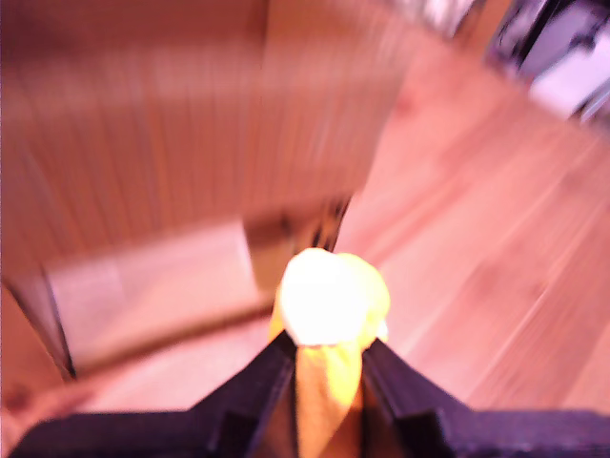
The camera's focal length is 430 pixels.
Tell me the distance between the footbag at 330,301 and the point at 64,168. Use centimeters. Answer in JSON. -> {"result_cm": 9.3}
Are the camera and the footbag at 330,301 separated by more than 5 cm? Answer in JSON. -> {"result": true}
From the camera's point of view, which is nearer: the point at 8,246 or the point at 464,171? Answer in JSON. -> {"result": "point at 8,246"}
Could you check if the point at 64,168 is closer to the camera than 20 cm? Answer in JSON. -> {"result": true}
